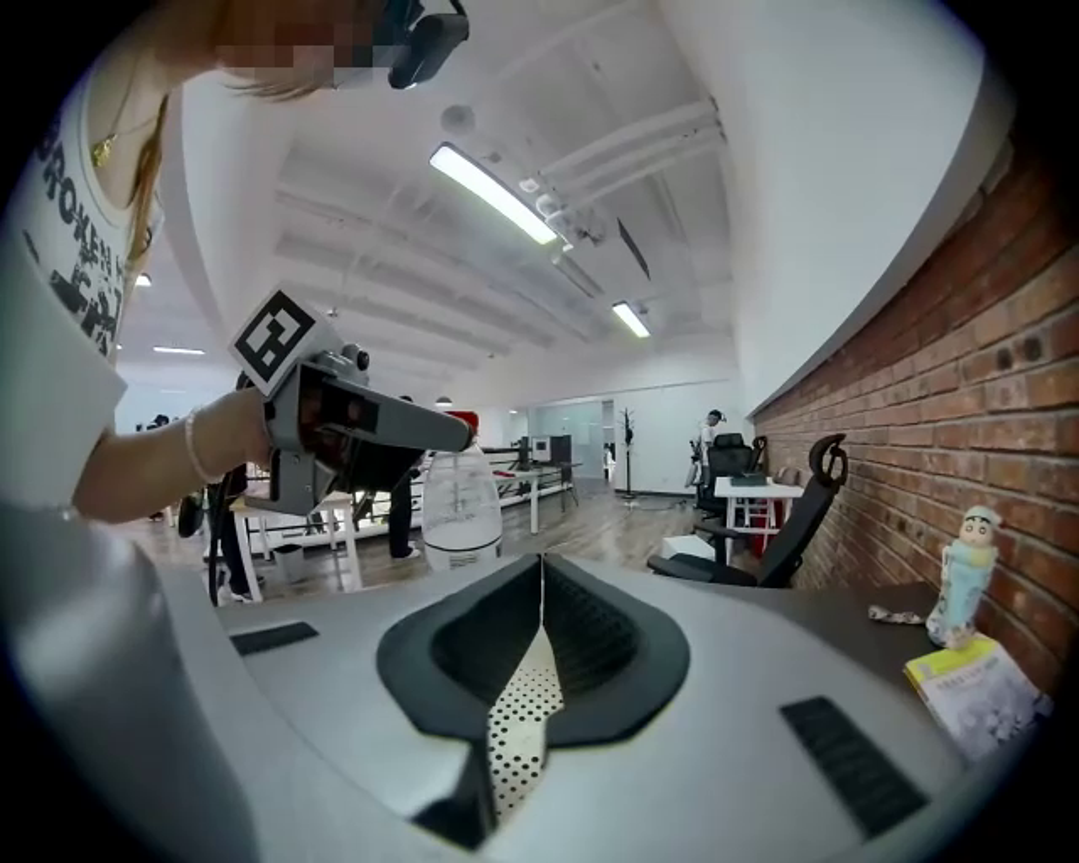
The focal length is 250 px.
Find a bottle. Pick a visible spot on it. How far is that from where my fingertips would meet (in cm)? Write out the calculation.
Where the fingertips would meet: at (528, 549), depth ≈ 10.7 cm
Bottle: at (462, 511), depth ≈ 18.2 cm
Ahead = object depth − fingertip depth = 18.2 − 10.7 = 7.5 cm
Right of the fingertips ≈ -5.4 cm
Down from the fingertips ≈ 0.9 cm
Total distance = √(ahead² + right² + down²) = √(7.5² + (-5.4)² + 0.9²) = 9.3 cm
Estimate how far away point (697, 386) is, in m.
4.141
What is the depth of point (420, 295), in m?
3.444
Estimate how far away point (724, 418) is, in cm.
383.7
